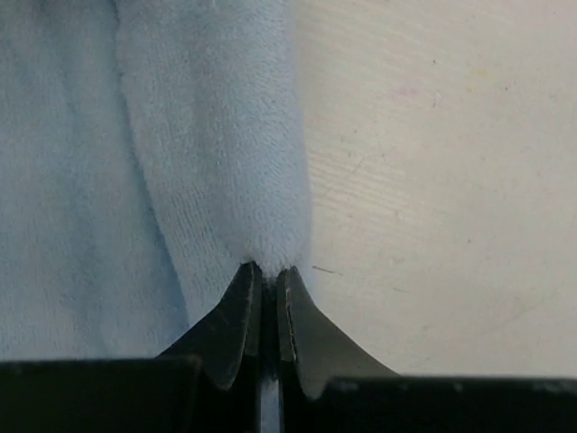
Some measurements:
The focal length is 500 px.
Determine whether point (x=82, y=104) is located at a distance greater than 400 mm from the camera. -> no
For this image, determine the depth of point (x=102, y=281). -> about 186 mm
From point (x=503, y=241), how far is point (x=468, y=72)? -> about 77 mm
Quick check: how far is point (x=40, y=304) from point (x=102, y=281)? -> about 26 mm
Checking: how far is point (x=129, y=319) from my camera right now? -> about 187 mm
